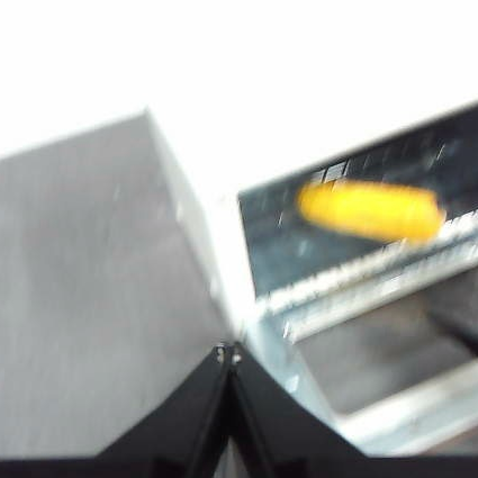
The length of the corn at (372, 210) is about 13.1 centimeters.
In reality, the corn at (372, 210) is 4.9 centimeters wide.
In camera coordinates, the table at (8, 301) has a depth of 60.9 centimeters.
